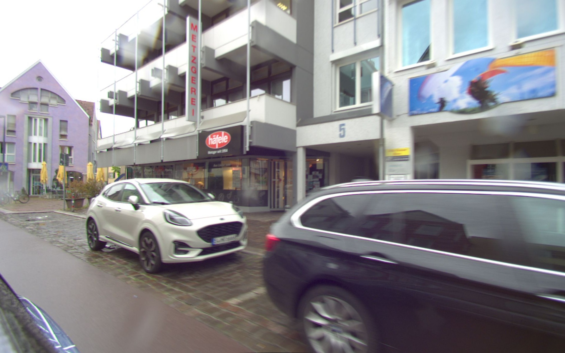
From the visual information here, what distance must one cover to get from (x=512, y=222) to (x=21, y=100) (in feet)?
140

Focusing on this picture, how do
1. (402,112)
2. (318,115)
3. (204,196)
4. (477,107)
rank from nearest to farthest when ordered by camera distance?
(204,196), (477,107), (402,112), (318,115)

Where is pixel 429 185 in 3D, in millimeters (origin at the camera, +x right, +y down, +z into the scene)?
(1080, 70, 2097)

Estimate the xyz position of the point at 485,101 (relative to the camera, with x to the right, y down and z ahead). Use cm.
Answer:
(473, -164, 670)

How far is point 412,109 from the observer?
25.3 feet

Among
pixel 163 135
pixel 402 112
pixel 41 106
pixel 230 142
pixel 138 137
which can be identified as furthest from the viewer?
pixel 41 106

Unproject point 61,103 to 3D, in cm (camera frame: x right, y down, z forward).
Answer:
(-2510, -812, 3395)

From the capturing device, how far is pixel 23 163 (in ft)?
104

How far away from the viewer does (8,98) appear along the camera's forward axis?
1228 inches

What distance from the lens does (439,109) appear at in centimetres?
734

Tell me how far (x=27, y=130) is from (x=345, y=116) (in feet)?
121

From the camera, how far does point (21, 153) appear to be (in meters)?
31.6

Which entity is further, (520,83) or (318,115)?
(318,115)

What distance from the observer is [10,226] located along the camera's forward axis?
9909 mm

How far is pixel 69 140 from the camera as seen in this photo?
112 feet

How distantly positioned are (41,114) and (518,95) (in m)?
41.4

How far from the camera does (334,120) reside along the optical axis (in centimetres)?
1094

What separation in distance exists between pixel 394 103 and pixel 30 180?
130 ft

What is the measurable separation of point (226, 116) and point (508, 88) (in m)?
8.44

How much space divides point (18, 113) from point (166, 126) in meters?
27.9

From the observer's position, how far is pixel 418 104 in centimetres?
761

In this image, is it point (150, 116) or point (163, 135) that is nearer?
point (163, 135)

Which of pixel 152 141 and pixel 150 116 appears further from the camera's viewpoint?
pixel 150 116
